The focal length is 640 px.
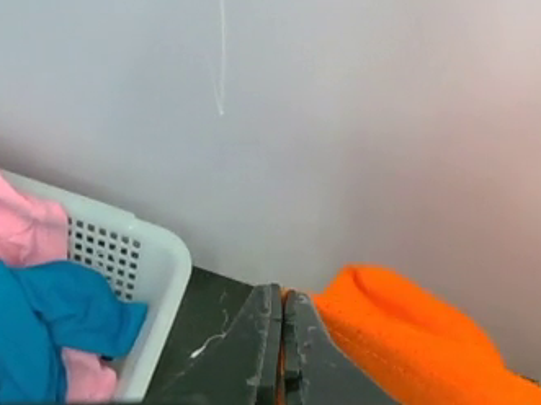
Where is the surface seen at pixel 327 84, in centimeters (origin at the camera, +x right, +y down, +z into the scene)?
(3.7, -7.7, 41.7)

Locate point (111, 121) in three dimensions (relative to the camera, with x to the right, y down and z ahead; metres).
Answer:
(-0.123, -0.062, 0.503)

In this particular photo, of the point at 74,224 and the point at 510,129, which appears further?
the point at 74,224

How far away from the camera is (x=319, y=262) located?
58.2 cm

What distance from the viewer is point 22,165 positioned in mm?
583

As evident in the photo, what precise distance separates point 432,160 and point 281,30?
141 mm

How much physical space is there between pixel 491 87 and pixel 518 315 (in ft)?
0.881

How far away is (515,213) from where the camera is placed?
1.527ft

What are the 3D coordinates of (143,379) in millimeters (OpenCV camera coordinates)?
(-93, 131, 466)

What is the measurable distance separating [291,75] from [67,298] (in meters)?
0.273

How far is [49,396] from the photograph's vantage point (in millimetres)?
498

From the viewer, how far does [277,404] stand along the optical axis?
0.275ft

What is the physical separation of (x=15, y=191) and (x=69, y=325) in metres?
0.118

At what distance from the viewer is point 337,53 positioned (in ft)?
1.300

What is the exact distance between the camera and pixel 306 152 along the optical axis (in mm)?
474

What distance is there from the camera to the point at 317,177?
49.2 centimetres

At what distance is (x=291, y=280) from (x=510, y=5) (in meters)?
0.351

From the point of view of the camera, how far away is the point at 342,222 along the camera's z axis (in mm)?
529

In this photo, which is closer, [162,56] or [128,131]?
[162,56]

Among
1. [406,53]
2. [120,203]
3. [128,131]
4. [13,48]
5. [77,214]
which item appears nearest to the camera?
[406,53]

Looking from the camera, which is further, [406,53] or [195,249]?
[195,249]

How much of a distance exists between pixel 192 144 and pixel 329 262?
171 millimetres

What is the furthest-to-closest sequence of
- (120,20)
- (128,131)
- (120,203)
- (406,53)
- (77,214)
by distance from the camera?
(120,203), (77,214), (128,131), (120,20), (406,53)
